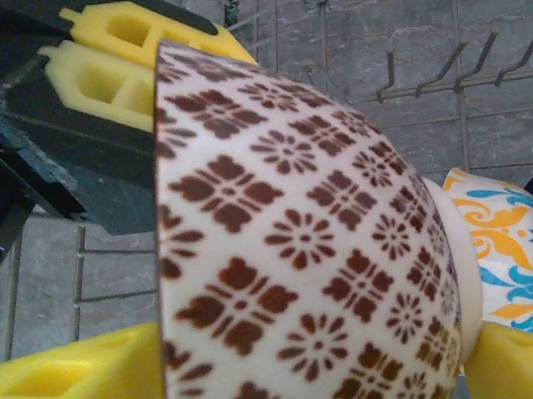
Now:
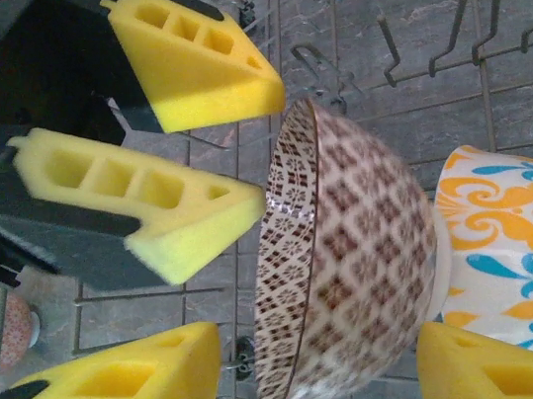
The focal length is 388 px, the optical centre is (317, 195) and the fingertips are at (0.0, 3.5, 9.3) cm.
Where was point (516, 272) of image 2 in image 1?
[504, 280]
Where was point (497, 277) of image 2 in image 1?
[490, 284]
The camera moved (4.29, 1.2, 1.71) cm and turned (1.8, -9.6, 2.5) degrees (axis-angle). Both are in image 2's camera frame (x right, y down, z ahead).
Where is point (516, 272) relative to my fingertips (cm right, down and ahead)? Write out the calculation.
Match in image 1: (504, 280)
Lens distortion: small
Corrected for the turn = (504, 280) rotated by (-1.8, 9.6, -2.5) degrees = (598, 292)
Parallax in x = 598 - 516 = 82 px
Pixels from centre = 598 - 317 = 281 px
Depth = (focal length * move right - pixels from centre * move ahead) / parallax = (388 * 4.29 - 281 * 1.71) / 82 = (1664.52 - 480.51) / 82 = 1184.01 / 82 = 14.4 cm
Right of the camera = (x - centre x) * depth / focal length = (516 - 317) * 14.4 / 388 = 7.4 cm
Down from the camera = (y - centre y) * depth / focal length = (272 - 195) * 14.4 / 388 = 2.9 cm
Offset = (right, down, depth) - fingertips = (7.4, 2.9, 14.4) - (0.0, 3.5, 9.3) = (7.4, -0.6, 5.1) cm
Is that point where the fingertips would close? no
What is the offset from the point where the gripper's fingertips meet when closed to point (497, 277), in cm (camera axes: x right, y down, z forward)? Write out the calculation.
Match in image 1: (490, 284)
Lens distortion: small
Corrected for the turn = (490, 284) rotated by (-1.8, 9.6, -2.5) degrees = (582, 296)
Parallax in x = 582 - 497 = 85 px
Pixels from centre = 582 - 317 = 265 px
Depth = (focal length * move right - pixels from centre * move ahead) / parallax = (388 * 4.29 - 265 * 1.71) / 85 = (1664.52 - 453.15) / 85 = 1211.37 / 85 = 14.3 cm
Right of the camera = (x - centre x) * depth / focal length = (497 - 317) * 14.3 / 388 = 6.6 cm
Down from the camera = (y - centre y) * depth / focal length = (277 - 195) * 14.3 / 388 = 3.0 cm
Offset = (right, down, depth) - fingertips = (6.6, 3.0, 14.3) - (0.0, 3.5, 9.3) = (6.6, -0.5, 5.0) cm
Is that point where the fingertips would close? no
